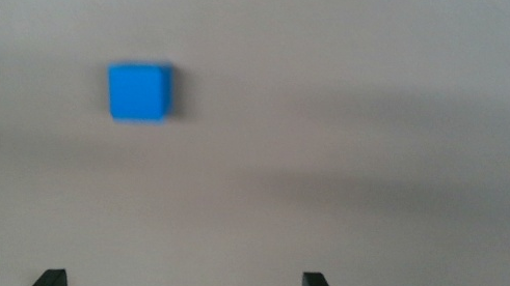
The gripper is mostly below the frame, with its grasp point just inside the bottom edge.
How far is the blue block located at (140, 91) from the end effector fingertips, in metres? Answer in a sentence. The distance from the fingertips to the blue block located at (140, 91) is 0.226 metres.
